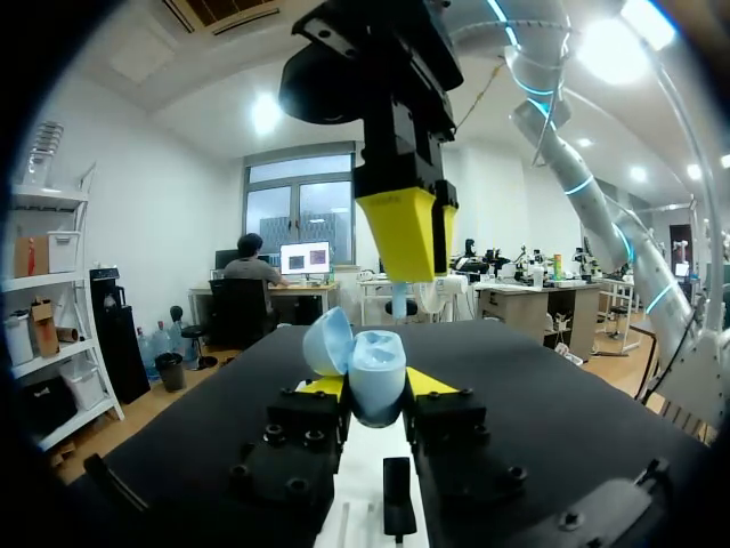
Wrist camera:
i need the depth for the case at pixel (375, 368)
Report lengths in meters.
~0.097 m
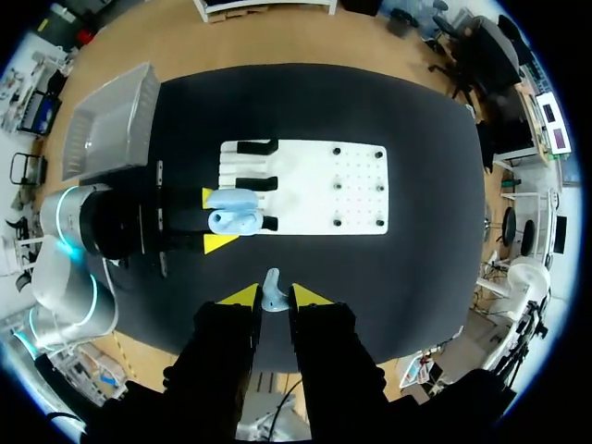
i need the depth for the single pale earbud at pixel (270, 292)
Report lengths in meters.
~0.099 m
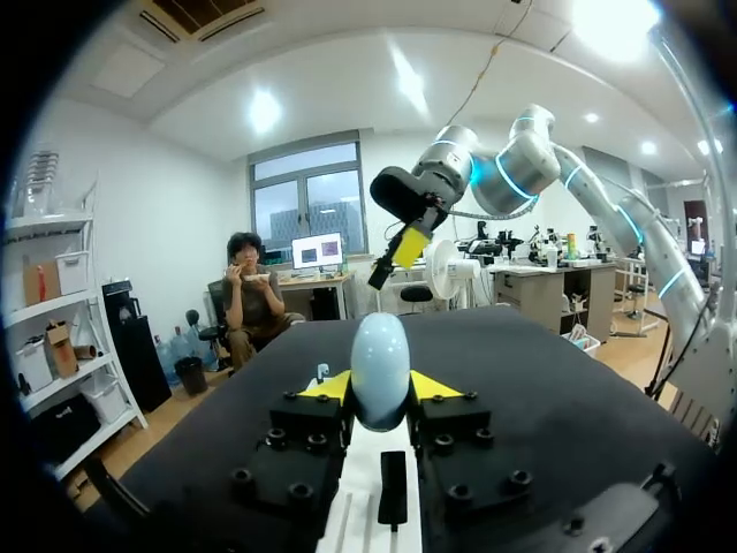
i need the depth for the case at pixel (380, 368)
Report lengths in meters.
~0.093 m
